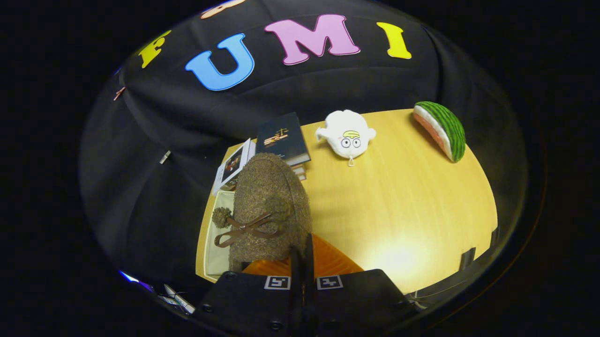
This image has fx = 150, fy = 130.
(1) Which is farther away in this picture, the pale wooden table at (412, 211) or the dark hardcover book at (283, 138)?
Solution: The dark hardcover book.
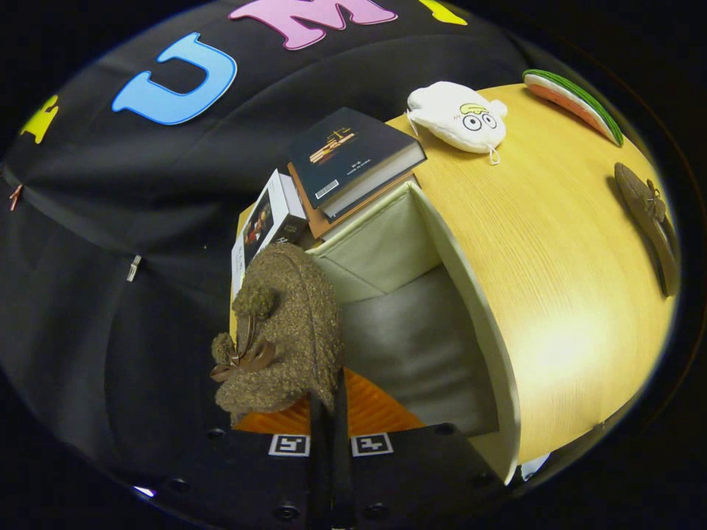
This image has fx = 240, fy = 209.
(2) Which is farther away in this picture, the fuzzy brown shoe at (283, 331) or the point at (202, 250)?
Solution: The point at (202, 250).
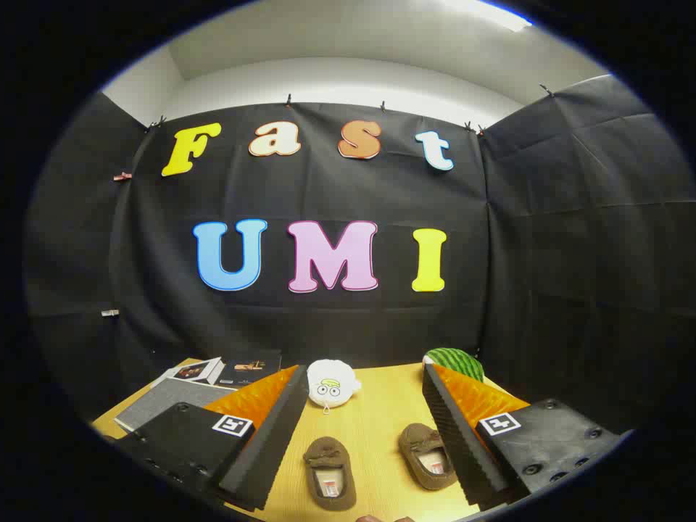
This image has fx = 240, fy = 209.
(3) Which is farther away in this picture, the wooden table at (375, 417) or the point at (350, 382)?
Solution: The point at (350, 382).
